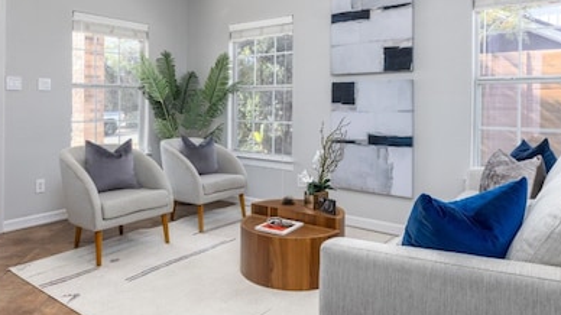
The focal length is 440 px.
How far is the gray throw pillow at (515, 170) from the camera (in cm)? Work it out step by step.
Endpoints: (482, 169), (545, 179)
Real size ≈ 36.7 cm
Apparent size = √((545 - 482)² + (179 - 169)²) = 64 px
Distance from the camera = focal length · real size / apparent size = 440 · 36.7 / 64 = 252.3 cm
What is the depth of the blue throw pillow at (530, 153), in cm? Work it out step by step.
Endpoints: (510, 155), (556, 155)
Real size ≈ 29.7 cm
Apparent size = 556 - 510 = 46 px
Distance from the camera = focal length · real size / apparent size = 440 · 29.7 / 46 = 284.1 cm
